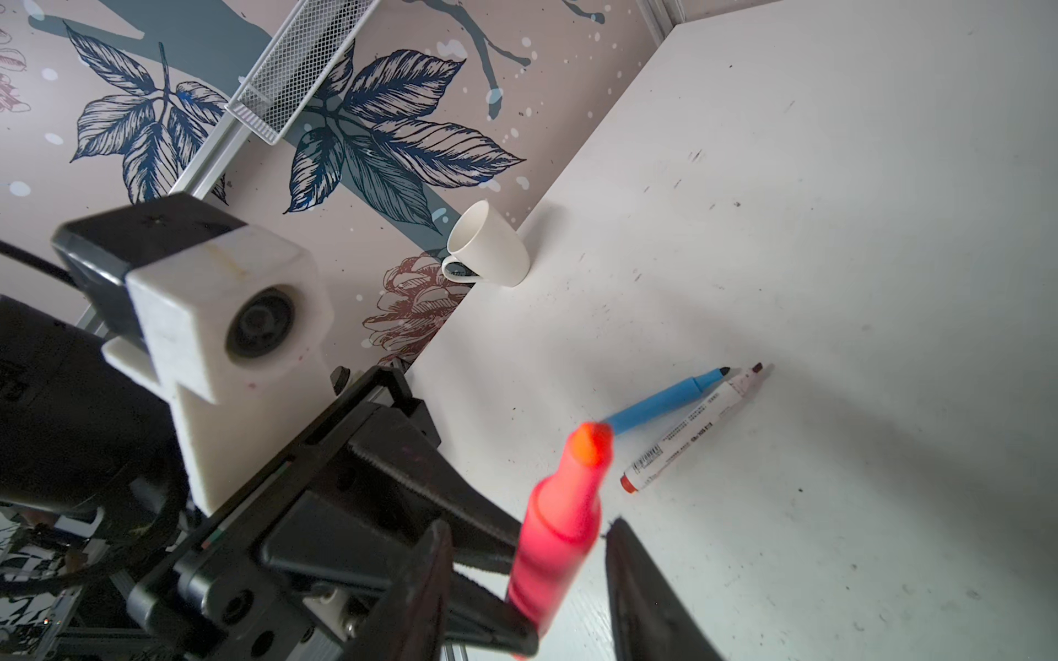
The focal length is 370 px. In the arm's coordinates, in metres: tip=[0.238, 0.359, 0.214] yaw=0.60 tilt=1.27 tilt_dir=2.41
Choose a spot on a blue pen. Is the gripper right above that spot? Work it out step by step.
Blue pen: at (689, 391)
Going straight down, the gripper lands at: (528, 538)
Offset right in the picture ≈ 0.012 m
Offset up in the picture ≈ 0.133 m
Picture right, in the arm's axes = (cos(yaw), sin(yaw)) = (cos(0.60), sin(0.60)) = (0.825, 0.565)
Picture up, in the arm's axes = (-sin(yaw), cos(yaw)) = (-0.565, 0.825)
Move = offset right × picture right + offset up × picture up = 0.012 × (0.825, 0.565) + 0.133 × (-0.565, 0.825) = (-0.065, 0.117) m
Goal = tip + move = (0.238, 0.359) + (-0.065, 0.117) = (0.173, 0.476) m
Length of the move = √((-0.065)² + 0.117²) = 0.134 m
Lined up (within 0.02 m)? 0.134 ≥ 0.02, so no
